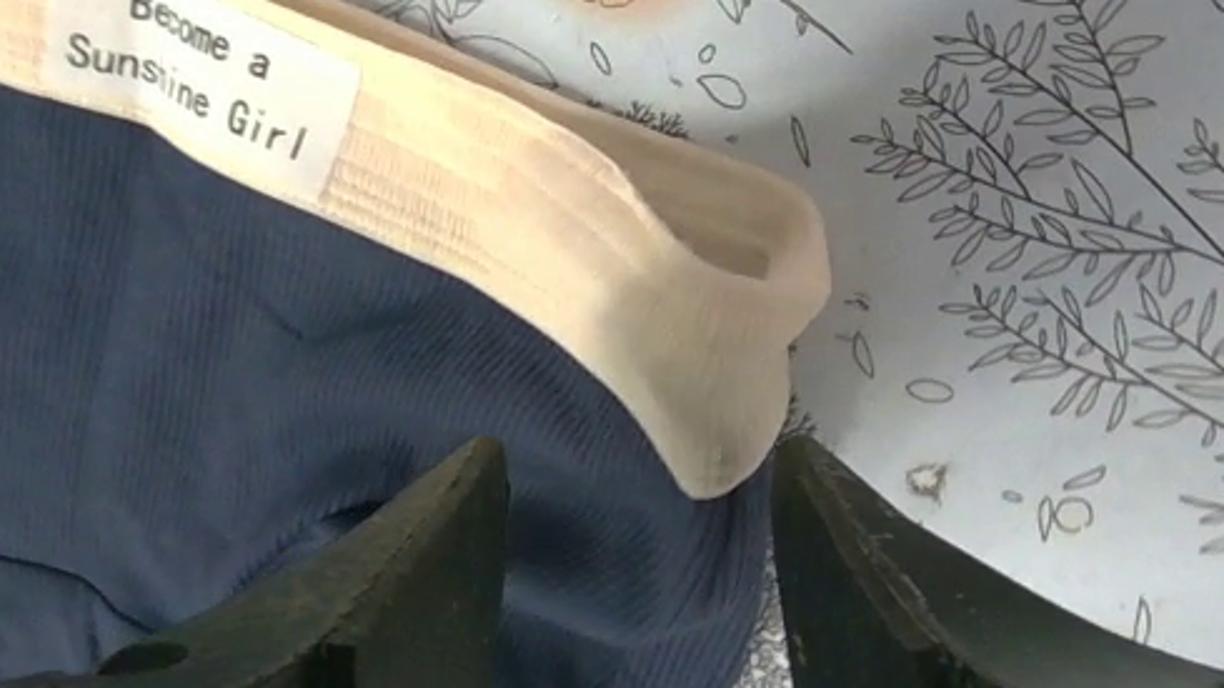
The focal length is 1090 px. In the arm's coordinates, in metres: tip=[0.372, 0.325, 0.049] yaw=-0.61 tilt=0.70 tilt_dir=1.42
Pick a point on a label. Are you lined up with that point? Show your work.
Label: pixel (201, 66)
Spot straight below the gripper: (686, 412)
Error right in the picture ~ -0.099 m
Error up in the picture ~ 0.052 m
Picture right, in the arm's axes = (cos(yaw), sin(yaw)) = (cos(-0.61), sin(-0.61)) = (0.820, -0.573)
Picture up, in the arm's axes = (-sin(yaw), cos(yaw)) = (0.573, 0.820)
Move = error right * picture right + error up * picture up = -0.099 * (0.820, -0.573) + 0.052 * (0.573, 0.820) = (-0.051, 0.099) m
Target = tip + move = (0.372, 0.325) + (-0.051, 0.099) = (0.321, 0.424) m
Distance to move = sqrt((-0.051)**2 + 0.099**2) = 0.111 m
Lined up (within 0.02 m)? 0.111 >= 0.02, so no
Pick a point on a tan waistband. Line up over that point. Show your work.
Tan waistband: pixel (401, 153)
Spot straight below the gripper: (686, 412)
Error right in the picture ~ -0.057 m
Error up in the picture ~ 0.037 m
Picture right, in the arm's axes = (cos(yaw), sin(yaw)) = (cos(-0.61), sin(-0.61)) = (0.820, -0.573)
Picture up, in the arm's axes = (-sin(yaw), cos(yaw)) = (0.573, 0.820)
Move = error right * picture right + error up * picture up = -0.057 * (0.820, -0.573) + 0.037 * (0.573, 0.820) = (-0.026, 0.063) m
Target = tip + move = (0.372, 0.325) + (-0.026, 0.063) = (0.346, 0.388) m
Distance to move = sqrt((-0.026)**2 + 0.063**2) = 0.068 m
Lined up to begin with (within 0.02 m)? 0.068 >= 0.02, so no
